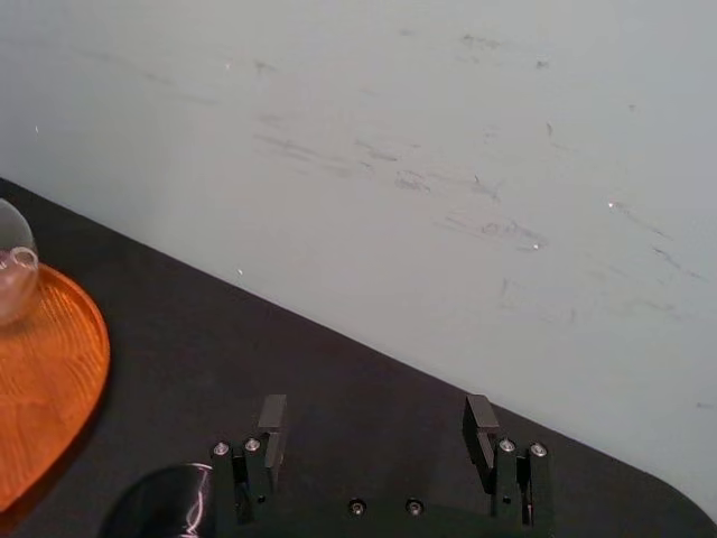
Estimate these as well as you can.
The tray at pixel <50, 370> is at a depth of 31cm.
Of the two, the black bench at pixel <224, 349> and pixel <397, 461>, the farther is the black bench at pixel <224, 349>.
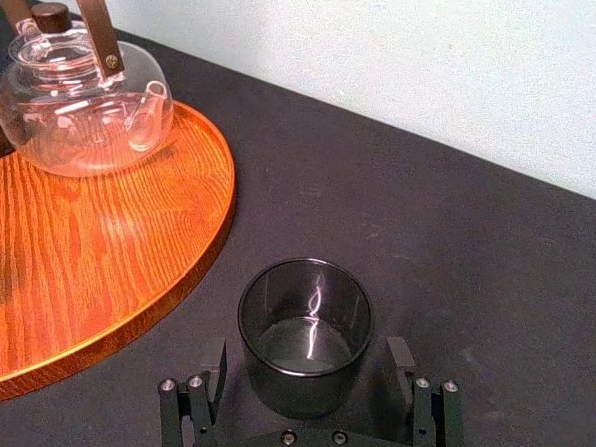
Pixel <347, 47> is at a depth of 40cm.
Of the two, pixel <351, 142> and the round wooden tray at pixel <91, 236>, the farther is pixel <351, 142>.
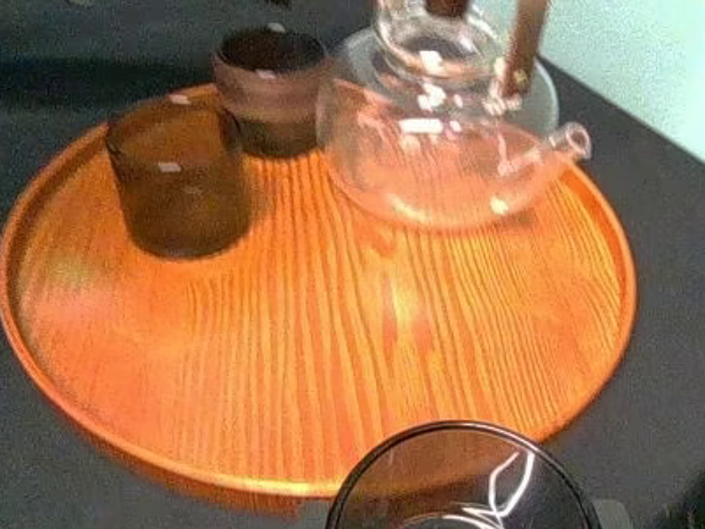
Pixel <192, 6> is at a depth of 64cm.
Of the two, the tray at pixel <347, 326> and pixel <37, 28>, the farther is pixel <37, 28>.
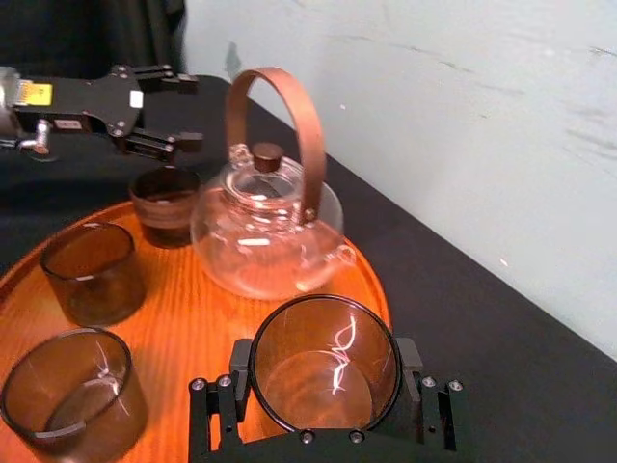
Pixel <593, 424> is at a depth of 29cm.
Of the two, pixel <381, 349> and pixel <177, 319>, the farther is pixel <177, 319>.
